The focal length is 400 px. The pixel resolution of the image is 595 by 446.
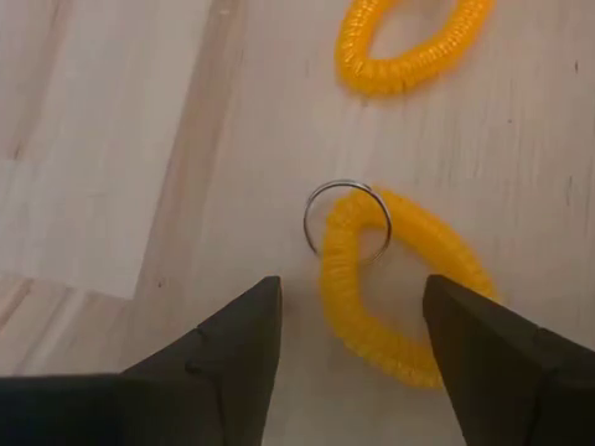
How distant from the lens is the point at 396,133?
0.332 feet

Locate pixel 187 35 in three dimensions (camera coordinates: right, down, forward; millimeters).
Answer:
(-30, -51, 111)

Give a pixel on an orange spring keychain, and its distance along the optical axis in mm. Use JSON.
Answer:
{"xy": [392, 285], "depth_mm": 97}

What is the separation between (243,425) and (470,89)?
0.092 meters

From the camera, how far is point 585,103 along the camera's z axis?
0.316 ft

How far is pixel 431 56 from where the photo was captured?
100mm

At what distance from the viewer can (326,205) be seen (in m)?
0.101

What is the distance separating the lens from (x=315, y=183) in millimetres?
102

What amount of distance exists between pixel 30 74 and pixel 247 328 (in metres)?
0.098

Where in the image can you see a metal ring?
(348,219)

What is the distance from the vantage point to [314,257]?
100 millimetres

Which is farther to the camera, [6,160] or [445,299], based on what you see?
[6,160]

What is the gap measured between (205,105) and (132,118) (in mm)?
20

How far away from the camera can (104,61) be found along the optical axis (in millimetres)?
113

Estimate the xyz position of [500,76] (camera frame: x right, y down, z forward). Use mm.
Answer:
(52, -38, 100)

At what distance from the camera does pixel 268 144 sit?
105 mm

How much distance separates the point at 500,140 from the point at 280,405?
8.5 centimetres
